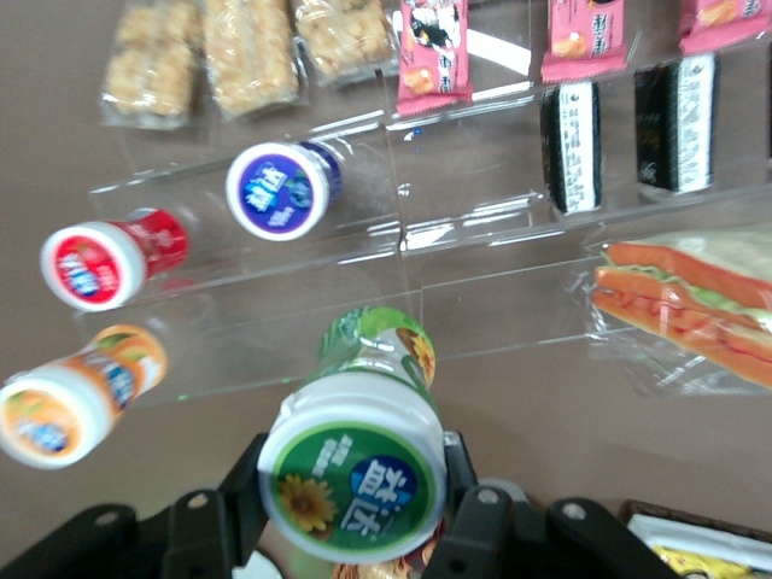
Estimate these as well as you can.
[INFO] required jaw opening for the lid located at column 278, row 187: 58 mm.
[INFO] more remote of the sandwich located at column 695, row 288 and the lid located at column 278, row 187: The lid.
